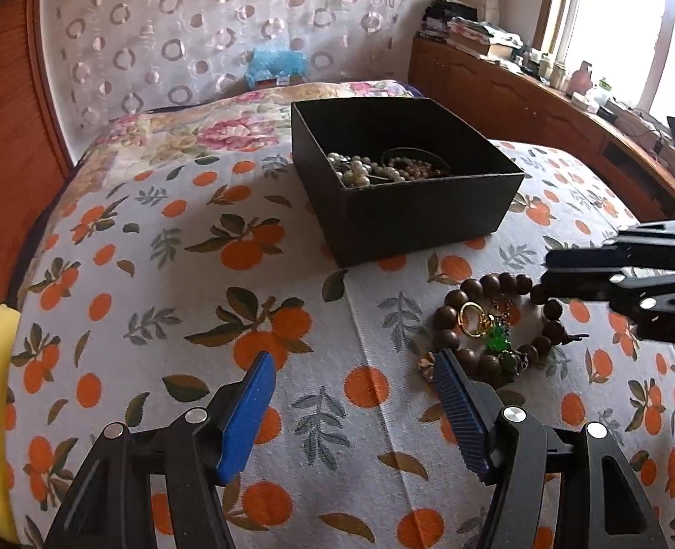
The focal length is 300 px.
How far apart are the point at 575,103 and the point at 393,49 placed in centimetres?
129.3

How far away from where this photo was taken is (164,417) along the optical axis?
118mm

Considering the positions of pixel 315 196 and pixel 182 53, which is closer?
pixel 315 196

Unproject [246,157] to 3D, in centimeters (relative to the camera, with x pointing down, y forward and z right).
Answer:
(-10.5, 25.1, -8.3)

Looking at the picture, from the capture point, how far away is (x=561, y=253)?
0.160 meters

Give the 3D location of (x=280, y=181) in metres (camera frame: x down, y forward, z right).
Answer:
(-0.073, 0.229, -0.046)

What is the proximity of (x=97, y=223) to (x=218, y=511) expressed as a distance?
0.254 m

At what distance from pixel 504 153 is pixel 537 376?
0.269m

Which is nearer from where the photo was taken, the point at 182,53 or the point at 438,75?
the point at 182,53

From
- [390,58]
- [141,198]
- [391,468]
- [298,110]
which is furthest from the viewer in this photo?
[390,58]

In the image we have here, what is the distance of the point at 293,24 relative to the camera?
1.392 metres

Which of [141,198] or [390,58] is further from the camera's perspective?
[390,58]

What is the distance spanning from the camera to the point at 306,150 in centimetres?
18.8

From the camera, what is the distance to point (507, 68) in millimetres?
1123

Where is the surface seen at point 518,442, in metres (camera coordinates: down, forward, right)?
(0.042, 0.057, 0.045)

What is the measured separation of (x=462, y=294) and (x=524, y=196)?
165 millimetres

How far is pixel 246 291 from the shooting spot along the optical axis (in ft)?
0.543

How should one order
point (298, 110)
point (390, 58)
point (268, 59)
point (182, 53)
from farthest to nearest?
point (390, 58) → point (268, 59) → point (182, 53) → point (298, 110)

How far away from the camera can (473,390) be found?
8.3 cm

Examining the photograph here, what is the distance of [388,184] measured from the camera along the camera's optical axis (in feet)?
0.450

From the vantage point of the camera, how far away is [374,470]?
111mm

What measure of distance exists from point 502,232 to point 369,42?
202.3 centimetres

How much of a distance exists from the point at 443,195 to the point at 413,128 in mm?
124
